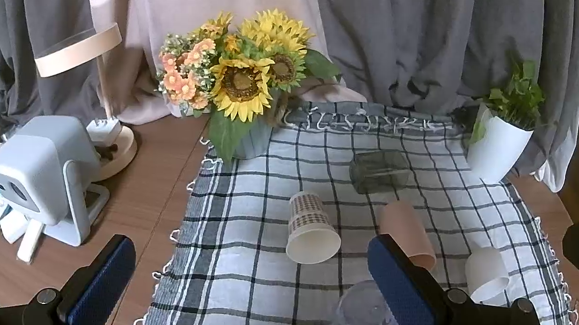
What's the real length of the white cup at pixel (314,241), longest dimension, in millimetres?
About 99 millimetres
In this picture, how far from the camera is the lamp at pixel (76,50), in millimetres?
About 372 millimetres
